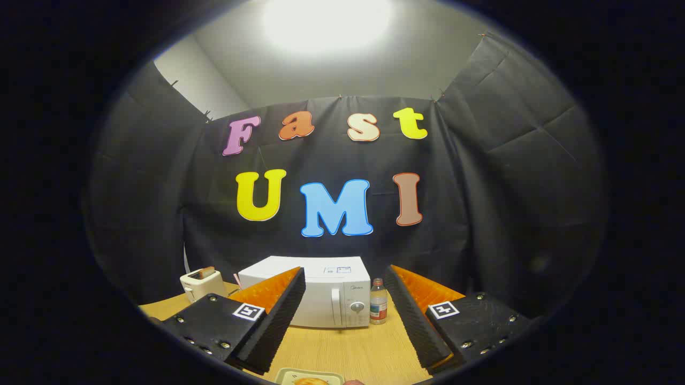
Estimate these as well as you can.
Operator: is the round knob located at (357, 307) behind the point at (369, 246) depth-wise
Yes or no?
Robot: no
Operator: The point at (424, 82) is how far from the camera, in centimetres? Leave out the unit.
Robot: 151.7
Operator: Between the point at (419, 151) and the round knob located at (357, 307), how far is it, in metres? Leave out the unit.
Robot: 0.891
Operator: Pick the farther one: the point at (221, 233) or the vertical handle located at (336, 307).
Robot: point at (221, 233)
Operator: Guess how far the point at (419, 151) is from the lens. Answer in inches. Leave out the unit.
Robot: 34.6
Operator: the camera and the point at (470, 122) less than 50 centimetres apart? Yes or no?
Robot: no
